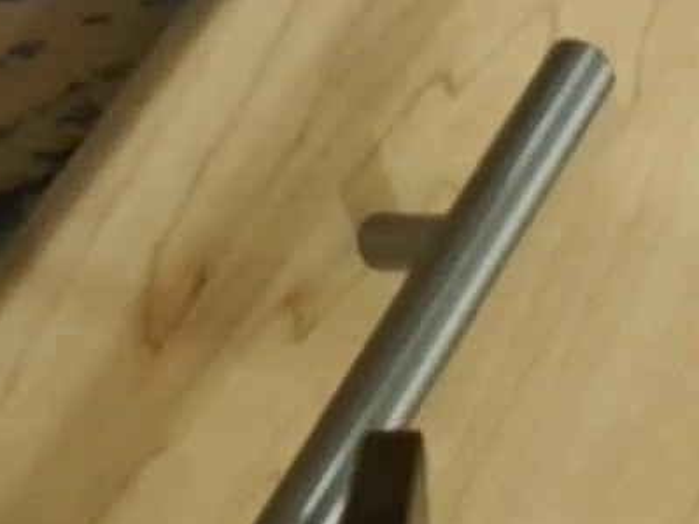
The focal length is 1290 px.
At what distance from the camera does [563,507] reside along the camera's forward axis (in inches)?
9.38

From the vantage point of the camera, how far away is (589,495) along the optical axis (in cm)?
24.2

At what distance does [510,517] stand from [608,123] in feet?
0.252

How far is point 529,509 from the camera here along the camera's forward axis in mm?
234

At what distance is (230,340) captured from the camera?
0.205 meters

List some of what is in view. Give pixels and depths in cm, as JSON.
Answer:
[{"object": "handle", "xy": [479, 219], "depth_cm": 19.2}]

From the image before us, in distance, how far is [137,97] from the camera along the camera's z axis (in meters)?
0.202

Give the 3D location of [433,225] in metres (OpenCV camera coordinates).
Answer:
(0.014, -0.006, 0.207)

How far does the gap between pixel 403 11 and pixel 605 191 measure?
53mm

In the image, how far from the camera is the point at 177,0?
0.225 m

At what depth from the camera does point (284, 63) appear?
0.208m

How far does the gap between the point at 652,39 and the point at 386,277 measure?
0.248 ft

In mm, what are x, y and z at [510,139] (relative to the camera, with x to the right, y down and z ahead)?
(25, -19, 197)

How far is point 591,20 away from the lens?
0.784 feet

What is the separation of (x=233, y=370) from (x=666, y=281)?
0.094 m
